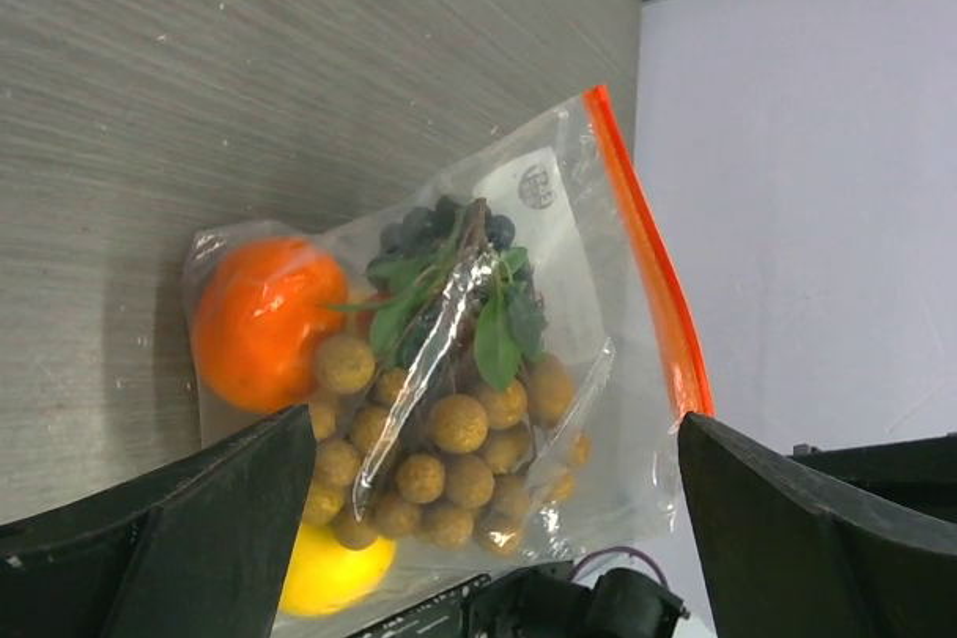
### For the yellow lemon, what's the left/right correction for the gripper?
A: right: 8.2 cm
B: left: 8.2 cm
B

### For the orange fruit at 260,322, what's the left/right correction for the gripper?
A: left: 10.6 cm
B: right: 10.6 cm
A

### For the orange strip, what's the left/right correction for the gripper?
A: left: 7.4 cm
B: right: 7.4 cm
B

### The yellow lemon — how far ahead of the fingertips along the approach axis?
A: 1.1 cm
B: 2.4 cm
B

### How far should I advance the hand so its fingertips are level with the orange fruit at 260,322?
A: 6.0 cm
B: 2.1 cm
C: 10.0 cm
D: 3.5 cm
C

### After a 10 cm push forward along its pointing axis, is the end effector still shy of the orange strip?
A: No
B: Yes
A

